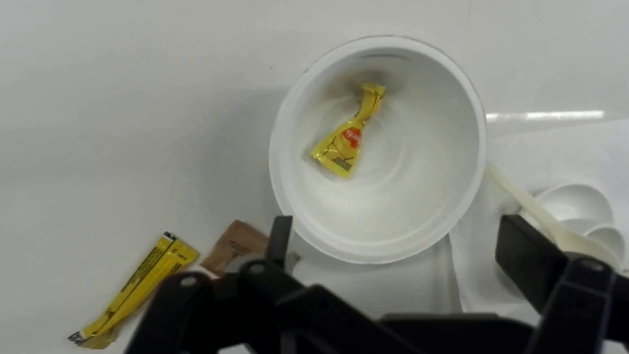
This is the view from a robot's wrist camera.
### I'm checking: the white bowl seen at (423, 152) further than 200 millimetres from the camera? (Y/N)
Y

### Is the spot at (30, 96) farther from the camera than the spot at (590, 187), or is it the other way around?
The spot at (590, 187)

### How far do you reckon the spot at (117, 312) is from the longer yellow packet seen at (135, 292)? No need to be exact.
19 millimetres

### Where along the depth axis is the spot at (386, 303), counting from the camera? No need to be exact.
354 millimetres

